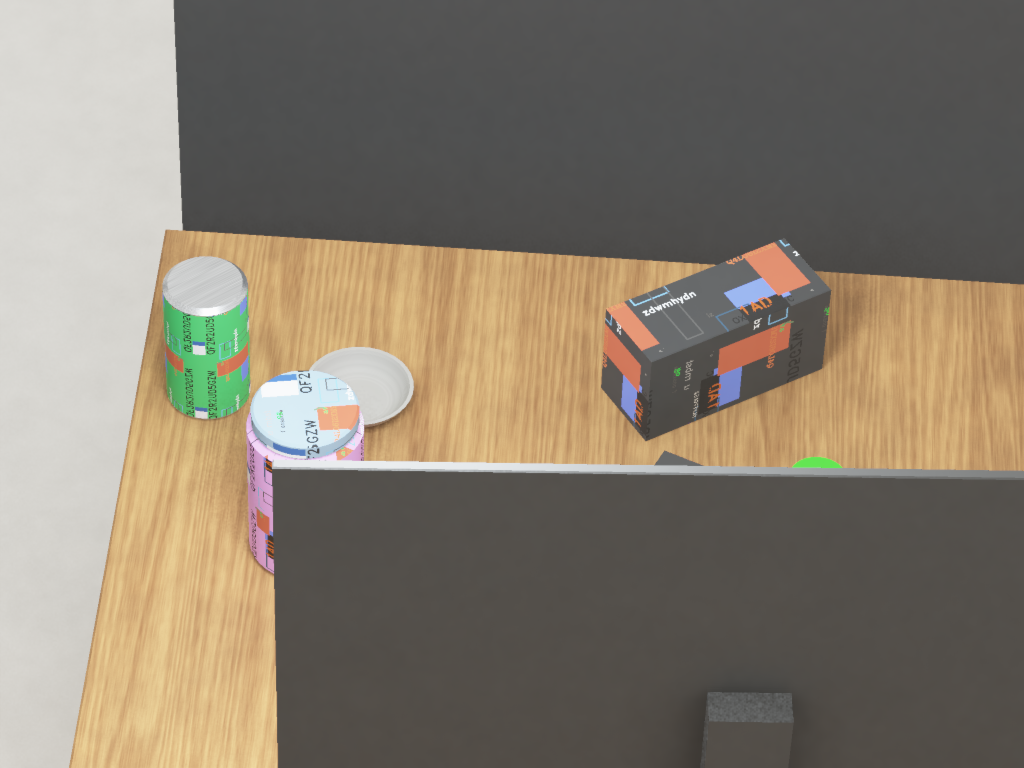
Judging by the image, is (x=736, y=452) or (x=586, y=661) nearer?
(x=586, y=661)

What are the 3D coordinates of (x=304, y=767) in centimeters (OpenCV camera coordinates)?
(-13.8, 25.6, 273.9)

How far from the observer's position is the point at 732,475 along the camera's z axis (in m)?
2.539

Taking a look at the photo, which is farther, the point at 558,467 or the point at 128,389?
the point at 128,389

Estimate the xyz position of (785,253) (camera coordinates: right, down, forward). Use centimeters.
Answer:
(21.7, -10.3, 325.5)

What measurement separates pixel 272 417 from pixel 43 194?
179.1 cm

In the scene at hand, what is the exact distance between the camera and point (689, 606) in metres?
2.626

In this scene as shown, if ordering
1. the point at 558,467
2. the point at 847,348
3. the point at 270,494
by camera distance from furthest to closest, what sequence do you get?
the point at 847,348 → the point at 270,494 → the point at 558,467

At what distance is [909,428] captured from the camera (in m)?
3.248

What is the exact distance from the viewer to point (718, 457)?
3220 millimetres

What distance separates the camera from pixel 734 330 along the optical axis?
319.5cm

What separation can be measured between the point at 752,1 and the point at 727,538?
907 millimetres

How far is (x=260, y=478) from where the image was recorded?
120.05 inches

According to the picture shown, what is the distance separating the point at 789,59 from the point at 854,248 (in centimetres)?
22.3

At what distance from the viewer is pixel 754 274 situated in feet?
10.619

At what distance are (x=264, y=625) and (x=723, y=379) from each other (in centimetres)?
42.3

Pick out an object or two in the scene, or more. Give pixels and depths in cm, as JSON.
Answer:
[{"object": "bowl", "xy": [371, 380], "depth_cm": 326.2}, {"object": "box", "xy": [714, 339], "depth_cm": 318.9}]

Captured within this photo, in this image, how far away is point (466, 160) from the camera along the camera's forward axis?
139.06 inches
